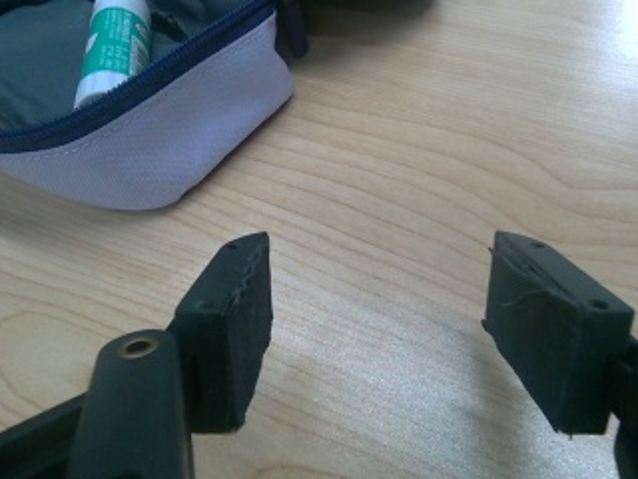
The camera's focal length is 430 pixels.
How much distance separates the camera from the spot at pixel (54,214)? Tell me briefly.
Somewhere near 17.0 cm.
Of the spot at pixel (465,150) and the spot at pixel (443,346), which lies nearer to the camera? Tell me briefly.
The spot at pixel (443,346) is closer.
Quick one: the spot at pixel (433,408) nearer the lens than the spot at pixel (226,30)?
yep
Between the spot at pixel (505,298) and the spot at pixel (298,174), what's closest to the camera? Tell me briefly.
The spot at pixel (505,298) is closest.
